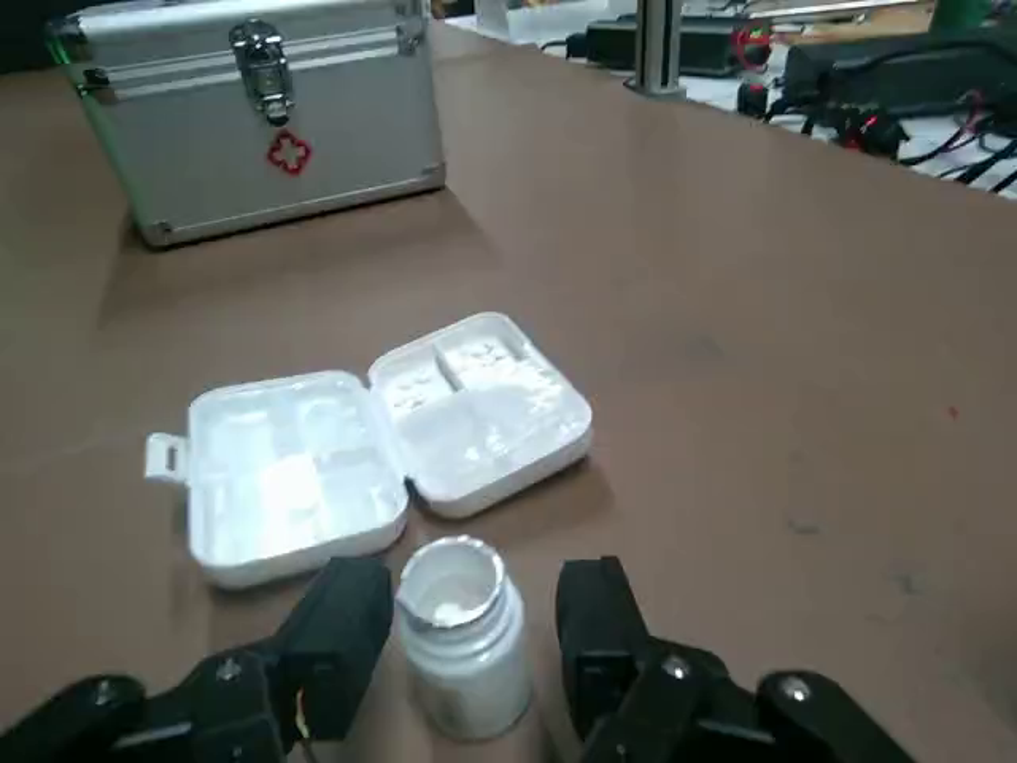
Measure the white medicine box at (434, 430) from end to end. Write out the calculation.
Real size ≈ 15.2 cm
Edge pixels: (188, 500), (575, 391)
Apparent size = √((575 - 188)² + (500 - 391)²) = 402 px
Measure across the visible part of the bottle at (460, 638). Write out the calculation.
Real size ≈ 3.1 cm
Edge pixels: (400, 644), (523, 632)
Apparent size = √((523 - 400)² + (644 - 632)²) = 124 px
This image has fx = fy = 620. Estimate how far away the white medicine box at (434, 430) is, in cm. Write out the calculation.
Depth = focal length × real size / apparent size = 620 × 15.2 / 402 = 23.4 cm
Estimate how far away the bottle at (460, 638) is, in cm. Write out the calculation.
Depth = focal length × real size / apparent size = 620 × 3.1 / 124 = 15.5 cm
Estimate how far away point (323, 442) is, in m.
0.261
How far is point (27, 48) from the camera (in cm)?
138.8
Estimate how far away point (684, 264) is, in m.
0.392
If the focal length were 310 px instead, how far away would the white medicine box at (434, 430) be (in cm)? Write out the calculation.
Depth = focal length × real size / apparent size = 310 × 15.2 / 402 = 11.7 cm
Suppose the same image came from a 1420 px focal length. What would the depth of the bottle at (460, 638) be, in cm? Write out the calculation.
Depth = focal length × real size / apparent size = 1420 × 3.1 / 124 = 35.5 cm
